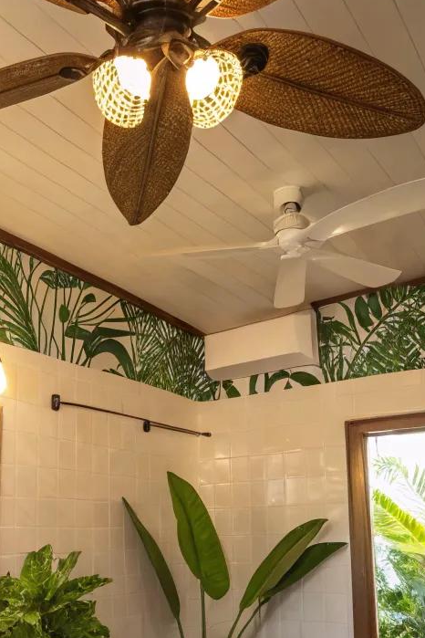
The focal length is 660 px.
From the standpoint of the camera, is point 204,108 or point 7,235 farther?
point 7,235

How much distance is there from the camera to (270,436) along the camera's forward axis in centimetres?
343

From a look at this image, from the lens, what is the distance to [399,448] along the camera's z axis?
4.19 metres

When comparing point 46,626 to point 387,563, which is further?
point 387,563

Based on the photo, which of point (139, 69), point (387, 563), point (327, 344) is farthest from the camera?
point (387, 563)

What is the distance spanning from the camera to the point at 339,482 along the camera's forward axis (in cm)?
312

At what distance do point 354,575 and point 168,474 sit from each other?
3.24 ft

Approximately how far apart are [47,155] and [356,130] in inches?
43.8

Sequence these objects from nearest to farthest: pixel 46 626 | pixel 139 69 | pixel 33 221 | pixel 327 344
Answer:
pixel 139 69 < pixel 46 626 < pixel 33 221 < pixel 327 344

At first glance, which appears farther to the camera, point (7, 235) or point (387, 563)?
point (387, 563)

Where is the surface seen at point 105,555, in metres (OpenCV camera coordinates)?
(-0.48, 1.07, 2.82)

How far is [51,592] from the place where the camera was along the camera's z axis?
2.05 metres

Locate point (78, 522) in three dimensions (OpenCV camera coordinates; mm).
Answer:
(-581, 888, 2722)

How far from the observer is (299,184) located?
2.41 meters

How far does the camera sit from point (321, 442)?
3.25 m

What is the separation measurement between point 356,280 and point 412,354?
0.95 m

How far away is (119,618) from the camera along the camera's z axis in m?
2.82

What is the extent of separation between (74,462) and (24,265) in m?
0.87

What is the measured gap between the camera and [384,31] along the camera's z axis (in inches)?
70.6

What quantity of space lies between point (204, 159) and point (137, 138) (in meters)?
0.93

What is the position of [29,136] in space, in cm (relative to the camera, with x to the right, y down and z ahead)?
(-57, -55, 210)

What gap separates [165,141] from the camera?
1.34 meters

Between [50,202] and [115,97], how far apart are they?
1343mm
